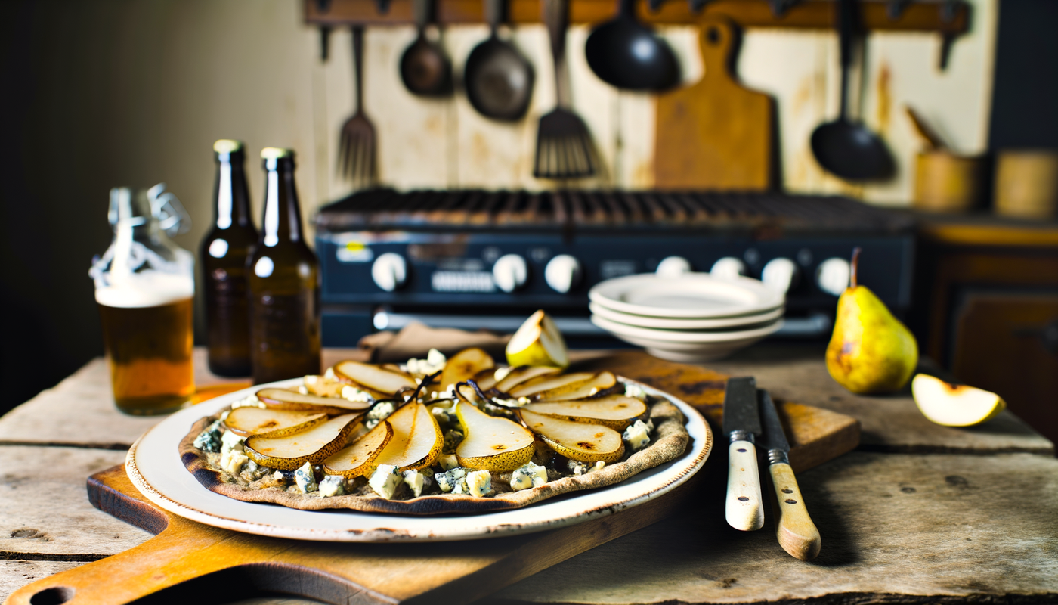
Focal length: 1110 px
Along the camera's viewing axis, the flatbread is 62.3cm out.
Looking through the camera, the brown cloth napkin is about 101.2cm away.
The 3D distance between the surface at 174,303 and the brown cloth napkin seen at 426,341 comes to 24.7cm.
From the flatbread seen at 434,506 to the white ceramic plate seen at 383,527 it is 3.2cm.
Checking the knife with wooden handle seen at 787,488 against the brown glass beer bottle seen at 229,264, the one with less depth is the knife with wooden handle.
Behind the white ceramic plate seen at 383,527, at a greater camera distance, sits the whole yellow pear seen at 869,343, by 30.2cm.
